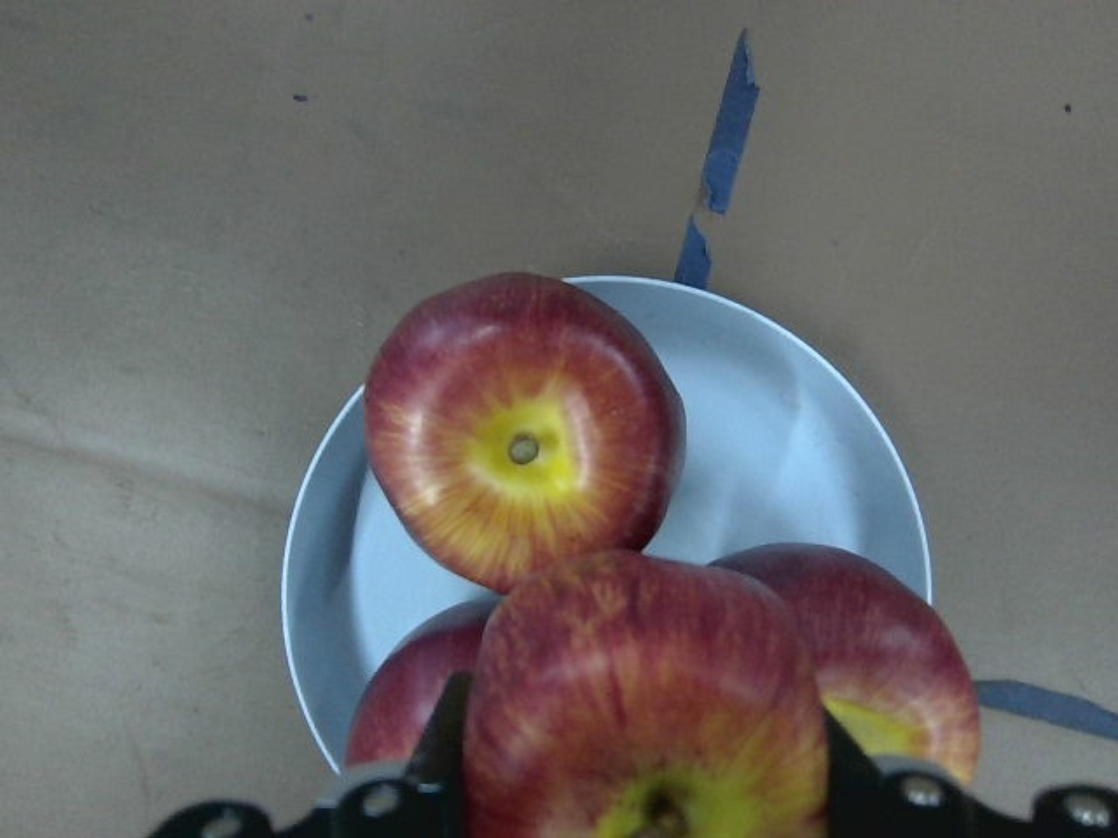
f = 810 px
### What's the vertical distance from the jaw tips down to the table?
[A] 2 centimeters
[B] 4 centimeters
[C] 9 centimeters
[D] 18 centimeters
C

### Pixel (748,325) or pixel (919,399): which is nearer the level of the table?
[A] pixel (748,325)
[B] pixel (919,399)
B

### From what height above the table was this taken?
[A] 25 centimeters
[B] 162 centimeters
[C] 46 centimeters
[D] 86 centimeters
A

